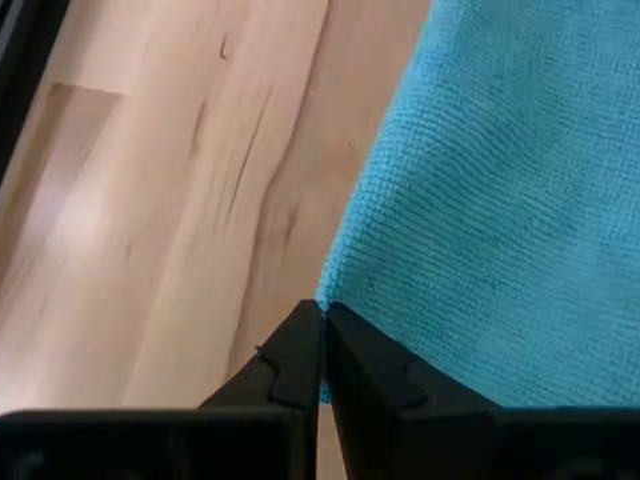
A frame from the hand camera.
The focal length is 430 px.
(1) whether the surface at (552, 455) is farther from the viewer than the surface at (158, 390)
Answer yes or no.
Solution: No.
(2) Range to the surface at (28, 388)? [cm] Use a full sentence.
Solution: The depth at the surface at (28, 388) is 16.2cm.
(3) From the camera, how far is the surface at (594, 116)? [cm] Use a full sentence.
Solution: The distance from the camera to the surface at (594, 116) is 13.8cm.
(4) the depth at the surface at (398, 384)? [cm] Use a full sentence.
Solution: From the lens, the surface at (398, 384) is about 6.5cm away.
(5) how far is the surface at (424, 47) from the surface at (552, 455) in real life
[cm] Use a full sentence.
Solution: Going straight from the surface at (552, 455) to the surface at (424, 47) covers 12.1cm.
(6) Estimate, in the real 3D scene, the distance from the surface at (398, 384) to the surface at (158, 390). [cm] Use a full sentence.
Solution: distance from the surface at (398, 384) to the surface at (158, 390) is roughly 11.5cm
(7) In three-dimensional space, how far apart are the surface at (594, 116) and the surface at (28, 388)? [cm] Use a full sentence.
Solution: From the surface at (594, 116) to the surface at (28, 388) it is 22.4cm.
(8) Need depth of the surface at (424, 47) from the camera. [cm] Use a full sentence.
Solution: The surface at (424, 47) sits 13.1cm from the camera.
